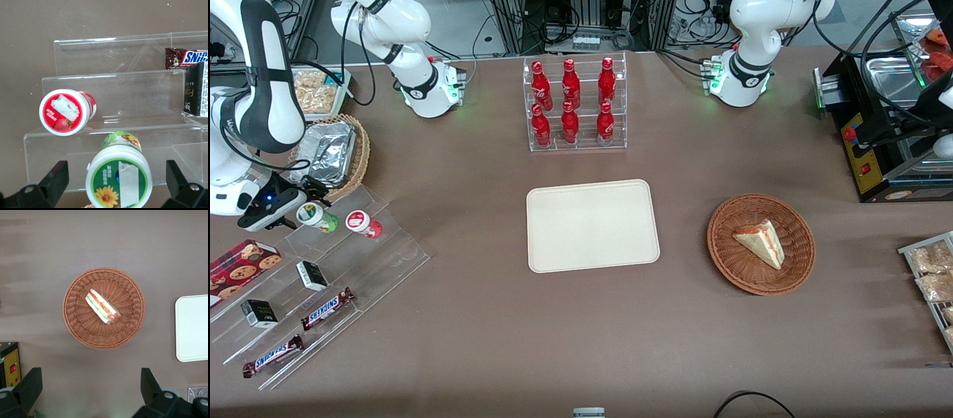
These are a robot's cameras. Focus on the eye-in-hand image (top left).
Right now, the green gum @ (118, 176) is 2.4 cm from the gripper tips.
